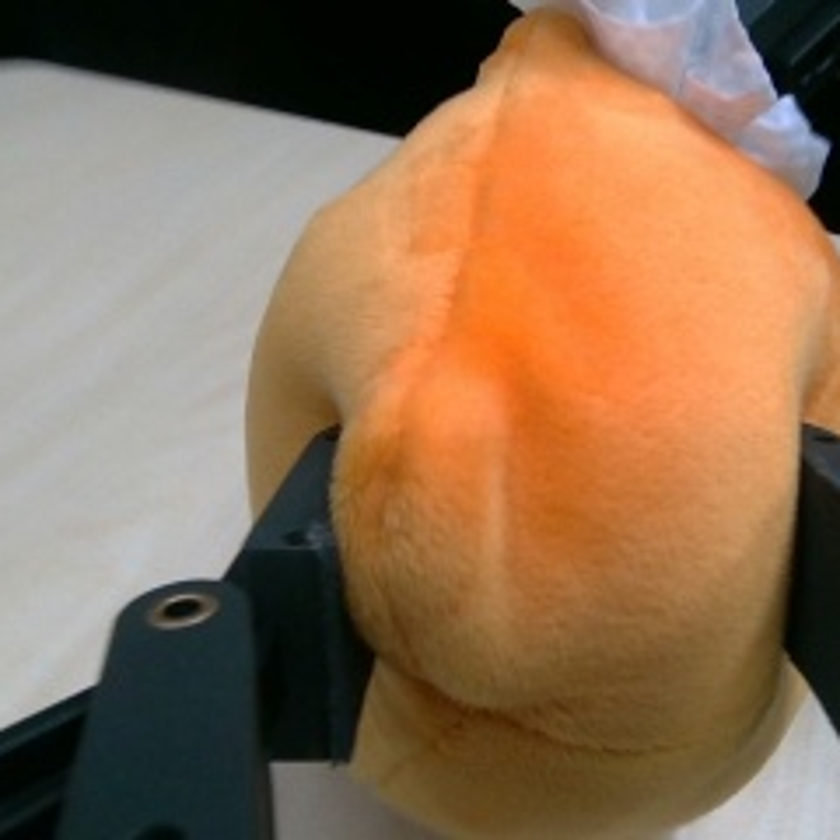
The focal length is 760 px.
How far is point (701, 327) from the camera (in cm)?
8.2
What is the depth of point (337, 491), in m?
0.080
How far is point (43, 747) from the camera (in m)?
0.061
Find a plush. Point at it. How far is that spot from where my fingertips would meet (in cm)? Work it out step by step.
Where the fingertips would meet: at (568, 470), depth: about 11.4 cm
Plush: at (561, 320), depth: about 8.2 cm
Forward = object depth - fingertip depth = 8.2 - 11.4 = -3.2 cm
Right of the fingertips: about -0.3 cm
Down from the fingertips: about -1.8 cm
Total distance = sqrt(forward^2 + right^2 + down^2) = sqrt((-3.2)^2 + (-0.3)^2 + (-1.8)^2) = 3.7 cm
